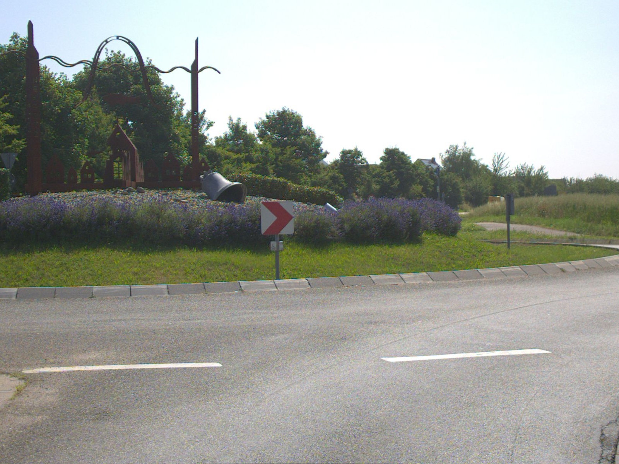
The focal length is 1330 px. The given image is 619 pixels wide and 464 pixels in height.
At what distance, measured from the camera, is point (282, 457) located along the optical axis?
25.3ft

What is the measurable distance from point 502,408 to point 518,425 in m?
0.62

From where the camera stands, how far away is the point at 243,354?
39.2 ft

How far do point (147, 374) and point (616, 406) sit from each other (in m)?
3.73

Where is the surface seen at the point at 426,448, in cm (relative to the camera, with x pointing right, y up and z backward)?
(69, -128, -789)

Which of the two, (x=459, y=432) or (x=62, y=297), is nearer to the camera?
(x=459, y=432)

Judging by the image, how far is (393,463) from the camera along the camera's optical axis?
7506 mm

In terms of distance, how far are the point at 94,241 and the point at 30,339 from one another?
8875 mm

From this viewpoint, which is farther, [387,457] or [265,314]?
[265,314]

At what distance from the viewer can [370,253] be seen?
22.8 meters

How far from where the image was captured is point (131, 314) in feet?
50.1

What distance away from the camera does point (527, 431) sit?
8.47m

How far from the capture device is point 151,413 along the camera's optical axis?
8954mm

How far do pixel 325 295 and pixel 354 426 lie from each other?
8.77 meters

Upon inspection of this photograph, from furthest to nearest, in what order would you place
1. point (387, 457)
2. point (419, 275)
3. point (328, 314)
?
point (419, 275) > point (328, 314) > point (387, 457)

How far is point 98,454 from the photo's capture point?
772cm

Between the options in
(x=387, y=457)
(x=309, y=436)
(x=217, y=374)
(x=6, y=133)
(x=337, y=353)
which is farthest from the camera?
(x=6, y=133)

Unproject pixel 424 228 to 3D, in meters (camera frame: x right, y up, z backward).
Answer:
(2.17, 0.06, -25.08)

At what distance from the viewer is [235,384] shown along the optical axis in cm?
1028

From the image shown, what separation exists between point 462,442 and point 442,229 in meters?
18.3

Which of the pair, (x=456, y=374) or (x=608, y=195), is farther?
(x=608, y=195)

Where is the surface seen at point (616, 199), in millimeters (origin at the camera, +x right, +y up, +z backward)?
(12700, 1336, -54923)

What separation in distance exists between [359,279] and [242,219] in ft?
13.8
